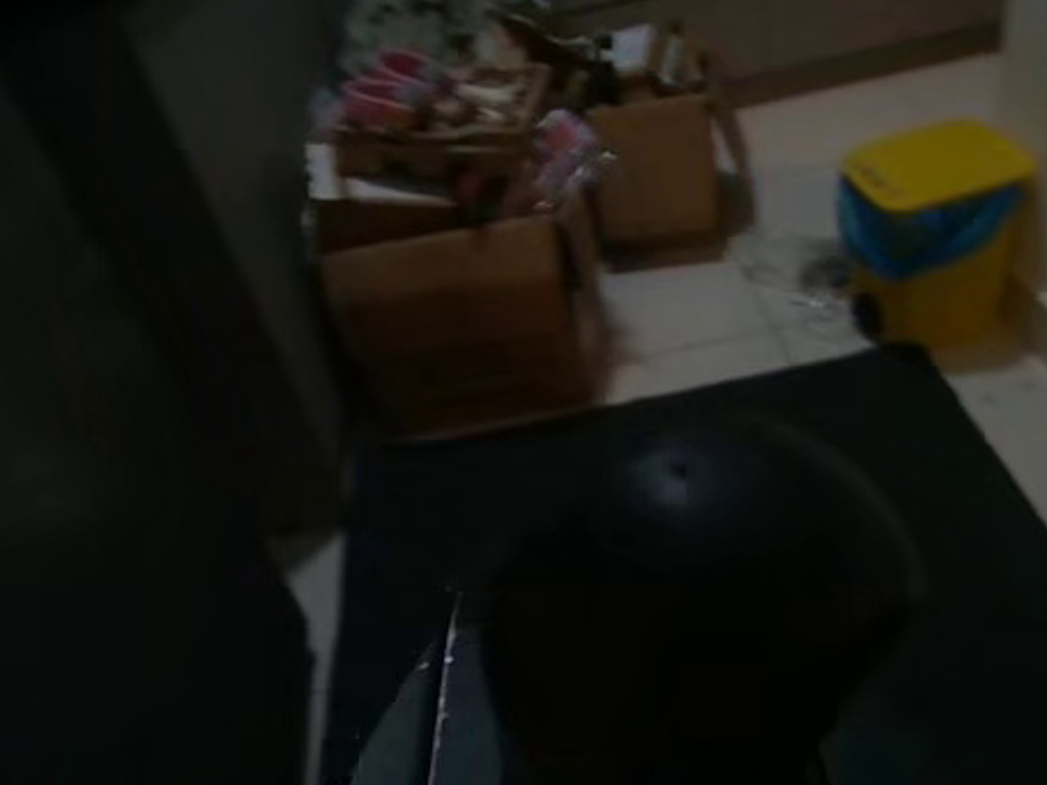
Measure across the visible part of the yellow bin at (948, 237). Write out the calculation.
Physical size ≈ 25.0 cm
Endpoints: (841, 237), (1038, 237)
Size in the image = 1038 - 841 = 197 px
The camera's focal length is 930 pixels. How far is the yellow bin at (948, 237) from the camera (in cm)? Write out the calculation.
Distance from the camera = focal length * physical size / size in the image = 930 * 25.0 / 197 = 118.0 cm
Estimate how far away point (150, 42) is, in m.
0.920
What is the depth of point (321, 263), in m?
1.239
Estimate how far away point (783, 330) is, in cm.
140.4
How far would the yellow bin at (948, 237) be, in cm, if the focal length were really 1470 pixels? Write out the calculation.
Distance from the camera = focal length * physical size / size in the image = 1470 * 25.0 / 197 = 186.5 cm
